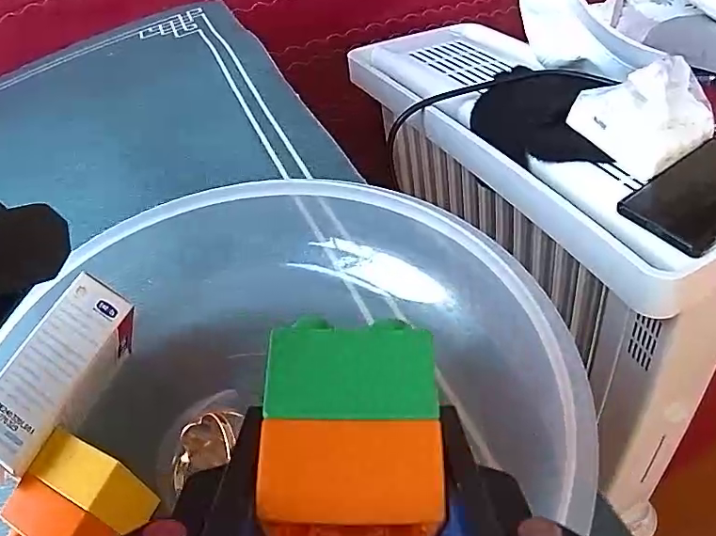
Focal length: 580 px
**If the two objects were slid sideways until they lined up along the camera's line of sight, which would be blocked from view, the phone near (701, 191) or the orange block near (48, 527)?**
the phone

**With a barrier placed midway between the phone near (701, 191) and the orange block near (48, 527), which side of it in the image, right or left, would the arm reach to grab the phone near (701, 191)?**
right

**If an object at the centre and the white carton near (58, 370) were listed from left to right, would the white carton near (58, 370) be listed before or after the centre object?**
before

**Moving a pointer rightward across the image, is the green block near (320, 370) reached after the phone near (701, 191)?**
no

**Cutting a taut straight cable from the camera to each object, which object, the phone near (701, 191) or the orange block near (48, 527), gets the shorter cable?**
the orange block

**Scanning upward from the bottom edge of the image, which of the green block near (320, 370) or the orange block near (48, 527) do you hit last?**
the green block

